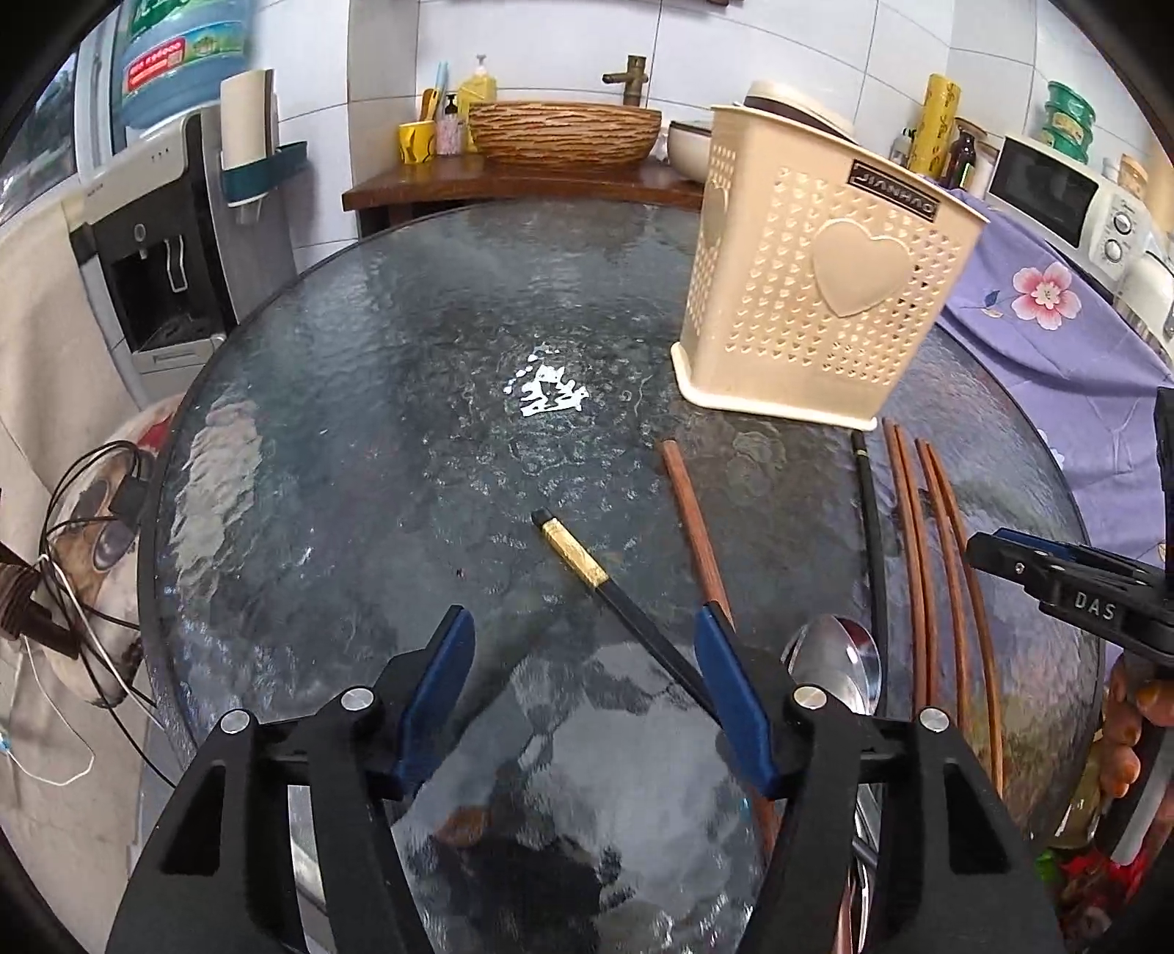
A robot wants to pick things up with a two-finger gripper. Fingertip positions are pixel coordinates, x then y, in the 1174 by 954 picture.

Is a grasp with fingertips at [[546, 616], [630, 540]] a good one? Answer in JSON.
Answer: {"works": true}

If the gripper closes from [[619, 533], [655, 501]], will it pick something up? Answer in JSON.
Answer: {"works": false, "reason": "misses"}

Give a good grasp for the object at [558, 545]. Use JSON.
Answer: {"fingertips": [[550, 589], [609, 547]]}

